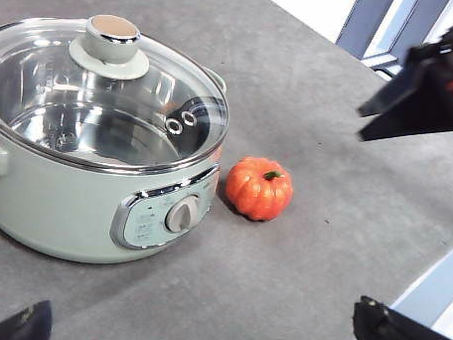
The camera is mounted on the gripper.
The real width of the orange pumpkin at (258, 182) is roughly 3.1 inches.
